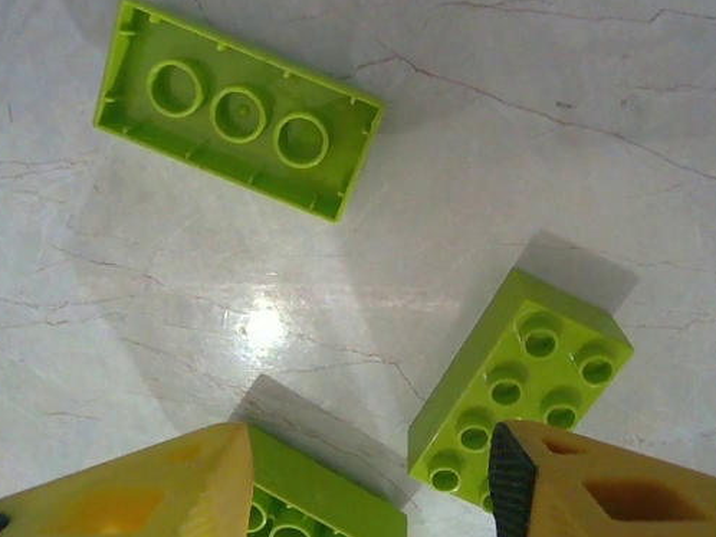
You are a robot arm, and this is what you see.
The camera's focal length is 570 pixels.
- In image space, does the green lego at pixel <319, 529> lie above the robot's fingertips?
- No
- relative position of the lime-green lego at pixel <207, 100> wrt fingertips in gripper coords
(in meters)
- Left: 0.039 metres, up: 0.043 metres, forward: 0.069 metres
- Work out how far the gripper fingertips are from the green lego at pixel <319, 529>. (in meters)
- 0.096 metres
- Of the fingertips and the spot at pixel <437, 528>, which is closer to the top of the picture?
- The fingertips
